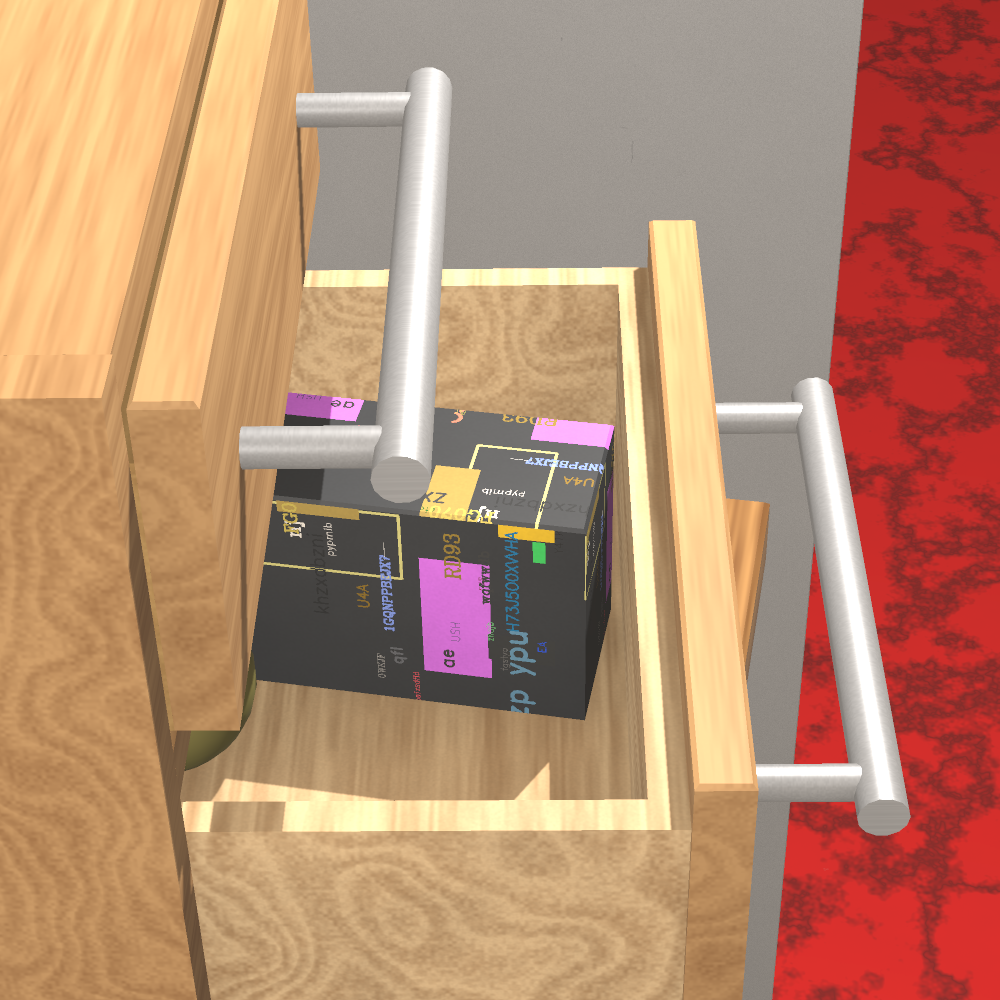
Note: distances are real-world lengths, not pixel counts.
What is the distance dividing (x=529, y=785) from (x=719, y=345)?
572mm

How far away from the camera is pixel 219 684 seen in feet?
1.320

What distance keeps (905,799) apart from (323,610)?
0.147 meters

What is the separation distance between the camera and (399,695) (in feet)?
1.777

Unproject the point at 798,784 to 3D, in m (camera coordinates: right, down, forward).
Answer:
(0.062, 0.059, 0.465)

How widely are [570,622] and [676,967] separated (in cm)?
9.4

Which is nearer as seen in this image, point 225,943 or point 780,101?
point 225,943

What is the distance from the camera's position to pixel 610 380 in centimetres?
59.6

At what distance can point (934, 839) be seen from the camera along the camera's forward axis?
1599mm

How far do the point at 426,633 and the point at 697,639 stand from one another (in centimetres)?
9.6

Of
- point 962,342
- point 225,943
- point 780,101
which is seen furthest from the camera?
point 962,342

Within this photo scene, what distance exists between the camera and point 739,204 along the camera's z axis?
1.015m

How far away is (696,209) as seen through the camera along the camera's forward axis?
3.349 feet

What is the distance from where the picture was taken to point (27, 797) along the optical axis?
39.6 cm

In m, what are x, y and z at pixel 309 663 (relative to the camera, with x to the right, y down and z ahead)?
(-0.046, 0.040, 0.541)

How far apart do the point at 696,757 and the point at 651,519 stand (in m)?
0.089

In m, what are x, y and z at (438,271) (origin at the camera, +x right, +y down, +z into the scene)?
(-0.013, -0.047, 0.457)

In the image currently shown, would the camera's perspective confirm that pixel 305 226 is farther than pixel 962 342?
No

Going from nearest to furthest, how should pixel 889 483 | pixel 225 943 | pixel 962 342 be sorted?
pixel 225 943 → pixel 889 483 → pixel 962 342

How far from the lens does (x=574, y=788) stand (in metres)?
0.518

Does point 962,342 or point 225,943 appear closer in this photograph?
point 225,943

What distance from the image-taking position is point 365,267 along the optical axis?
3.528 ft

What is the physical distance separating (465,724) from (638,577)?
7.3 cm
